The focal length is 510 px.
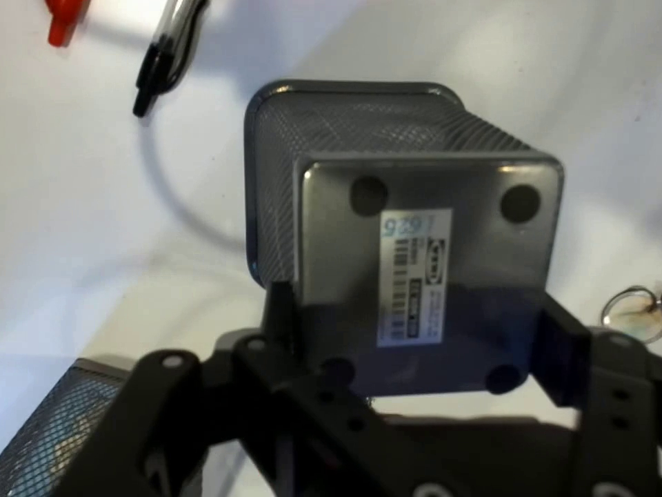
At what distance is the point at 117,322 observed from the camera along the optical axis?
248 mm

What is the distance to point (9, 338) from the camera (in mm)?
243

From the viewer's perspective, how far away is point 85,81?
0.665ft

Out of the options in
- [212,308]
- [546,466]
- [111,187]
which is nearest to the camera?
[546,466]

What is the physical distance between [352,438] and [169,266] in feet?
0.587

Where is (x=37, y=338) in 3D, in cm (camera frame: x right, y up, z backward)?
(-14.6, -4.5, -24.5)

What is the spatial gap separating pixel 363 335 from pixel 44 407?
17.5cm

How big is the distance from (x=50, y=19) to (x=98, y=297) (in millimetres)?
123

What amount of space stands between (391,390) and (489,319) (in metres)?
0.035

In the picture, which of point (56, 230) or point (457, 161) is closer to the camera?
point (457, 161)

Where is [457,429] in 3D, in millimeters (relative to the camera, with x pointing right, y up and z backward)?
(23, -34, -95)

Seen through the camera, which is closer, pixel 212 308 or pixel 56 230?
pixel 56 230

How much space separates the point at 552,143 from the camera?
24.4cm

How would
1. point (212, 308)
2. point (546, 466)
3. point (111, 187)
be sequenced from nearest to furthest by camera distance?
point (546, 466), point (111, 187), point (212, 308)

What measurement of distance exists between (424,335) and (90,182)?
16.2cm

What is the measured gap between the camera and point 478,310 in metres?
0.143

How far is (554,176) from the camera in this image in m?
0.133

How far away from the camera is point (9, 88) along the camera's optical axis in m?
0.199

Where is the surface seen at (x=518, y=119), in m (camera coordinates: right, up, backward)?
(0.085, 0.059, -0.237)

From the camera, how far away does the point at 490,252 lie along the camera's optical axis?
137 mm

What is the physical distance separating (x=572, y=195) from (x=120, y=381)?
244 mm

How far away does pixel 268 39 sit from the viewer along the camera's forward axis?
8.15 inches

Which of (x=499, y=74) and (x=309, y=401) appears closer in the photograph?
(x=309, y=401)
